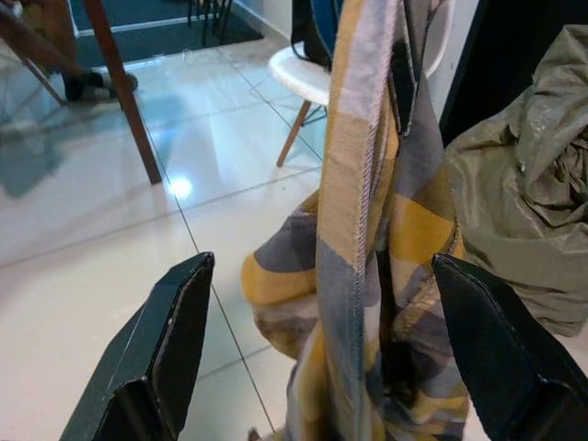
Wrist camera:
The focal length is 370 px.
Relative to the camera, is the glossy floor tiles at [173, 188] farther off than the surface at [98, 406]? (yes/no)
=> yes
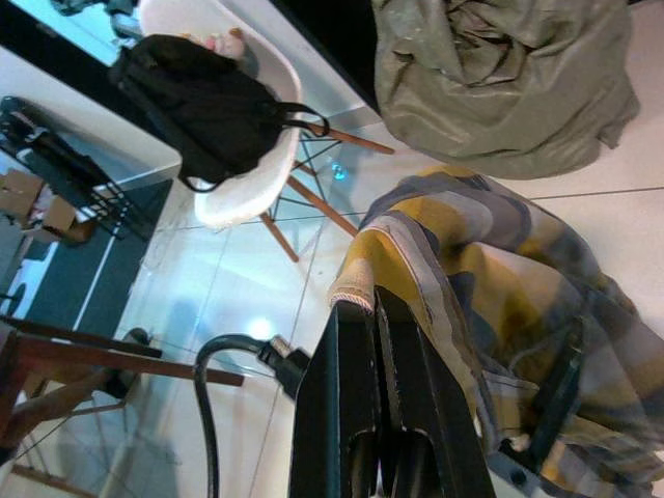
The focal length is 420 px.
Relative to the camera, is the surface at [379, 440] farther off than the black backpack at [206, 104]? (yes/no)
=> no
